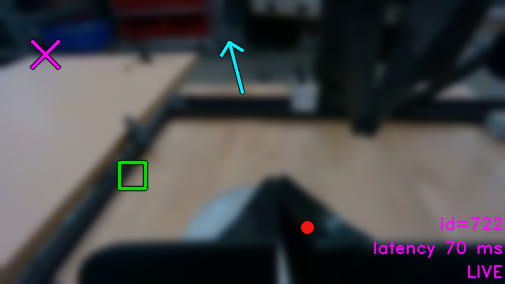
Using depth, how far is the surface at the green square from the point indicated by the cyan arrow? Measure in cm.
303.8 cm
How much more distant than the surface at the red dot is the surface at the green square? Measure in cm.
37.7 cm
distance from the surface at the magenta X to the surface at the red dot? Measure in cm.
326.2 cm
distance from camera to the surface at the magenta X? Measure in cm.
244.7 cm
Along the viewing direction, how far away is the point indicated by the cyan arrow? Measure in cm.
317.3 cm
